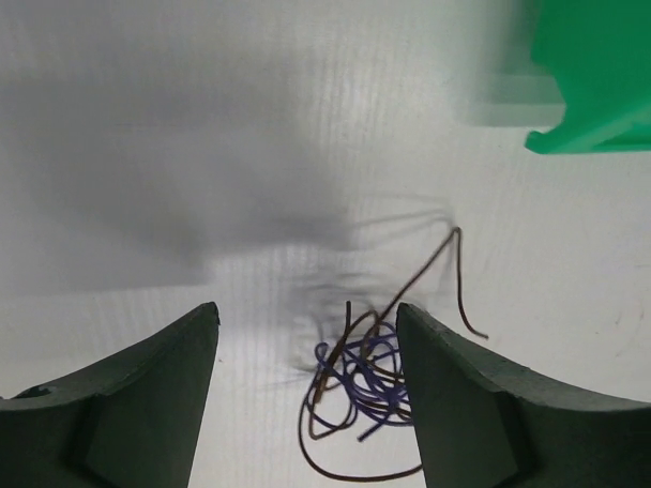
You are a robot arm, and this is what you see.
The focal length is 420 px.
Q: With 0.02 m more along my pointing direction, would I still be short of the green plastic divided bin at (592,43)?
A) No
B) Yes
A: B
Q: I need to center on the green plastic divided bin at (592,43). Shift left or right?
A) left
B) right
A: B
